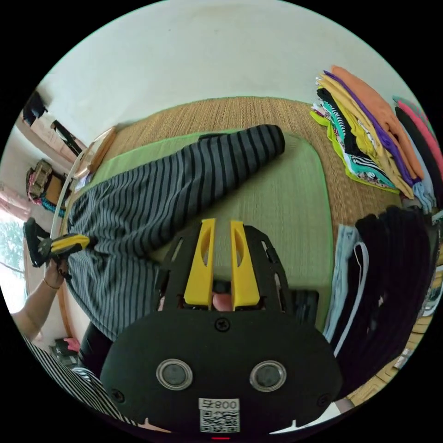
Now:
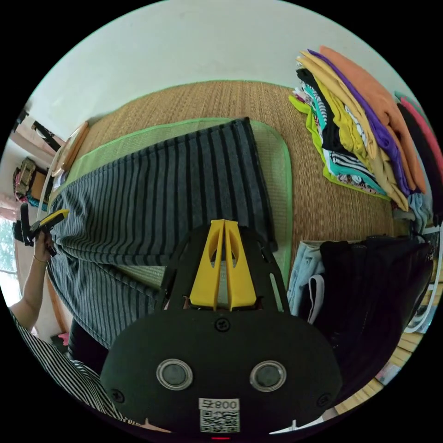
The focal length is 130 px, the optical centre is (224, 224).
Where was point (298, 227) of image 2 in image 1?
[335, 215]
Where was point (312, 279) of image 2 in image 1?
[357, 247]
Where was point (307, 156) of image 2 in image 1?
[332, 160]
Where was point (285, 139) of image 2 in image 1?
[314, 147]
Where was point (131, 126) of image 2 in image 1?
[171, 132]
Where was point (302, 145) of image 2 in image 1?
[327, 151]
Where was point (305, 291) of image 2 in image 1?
[350, 262]
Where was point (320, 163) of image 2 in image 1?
[342, 165]
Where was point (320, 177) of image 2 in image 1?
[344, 176]
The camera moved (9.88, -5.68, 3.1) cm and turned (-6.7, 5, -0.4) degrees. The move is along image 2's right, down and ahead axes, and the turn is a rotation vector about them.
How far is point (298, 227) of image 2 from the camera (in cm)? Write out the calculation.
Match in image 1: (335, 215)
Lens distortion: too large to triangulate
Depth ≈ 23.2 cm
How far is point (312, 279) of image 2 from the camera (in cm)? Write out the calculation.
Match in image 1: (357, 247)
Lens distortion: too large to triangulate
Depth ≈ 15.3 cm
